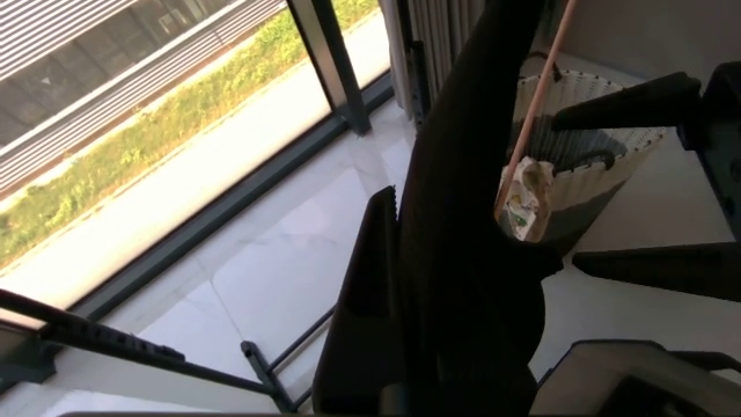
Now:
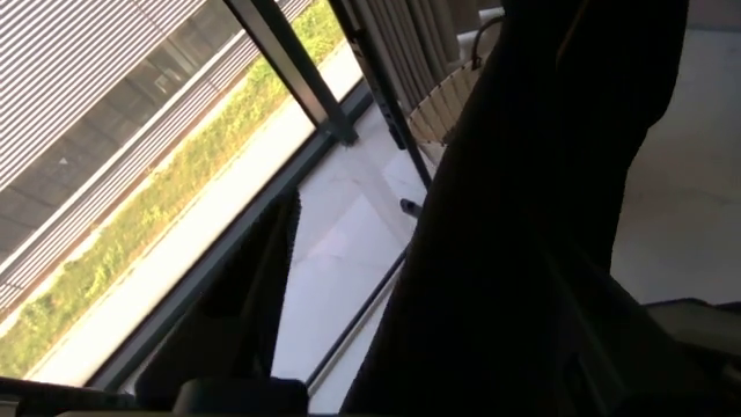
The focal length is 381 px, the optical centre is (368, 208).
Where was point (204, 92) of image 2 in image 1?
[208, 41]
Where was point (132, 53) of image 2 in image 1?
out of view
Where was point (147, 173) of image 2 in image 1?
[134, 111]
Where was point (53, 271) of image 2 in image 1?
[15, 192]
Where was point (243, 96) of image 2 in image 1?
[248, 55]
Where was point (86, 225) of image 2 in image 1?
[59, 151]
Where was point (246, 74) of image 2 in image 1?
[255, 33]
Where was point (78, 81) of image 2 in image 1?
[77, 0]
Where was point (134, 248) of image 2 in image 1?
[107, 186]
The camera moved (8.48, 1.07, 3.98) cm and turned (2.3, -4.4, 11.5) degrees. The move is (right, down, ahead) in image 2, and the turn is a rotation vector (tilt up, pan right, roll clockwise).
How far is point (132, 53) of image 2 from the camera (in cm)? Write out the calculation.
Same point in image 1: out of view, so can't triangulate
Depth by eye ≈ 251.1 cm
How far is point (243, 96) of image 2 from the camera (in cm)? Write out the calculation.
Same point in image 1: (248, 55)
Lens distortion: small
With the camera's turn undone = (248, 55) rotated by (-2.3, 4.4, -11.5) degrees = (255, 99)
Parallax in x = 255 − 243 = 12 px
Pixels from centre = 255 − 368 = -113 px
Depth = (focal length × move right − pixels from centre × move ahead) ÷ parallax = (381 × 8.48 − (-113) × 3.98) ÷ 12 = (3230.88 − (-449.74)) ÷ 12 = 3680.62 ÷ 12 = 306.7 cm
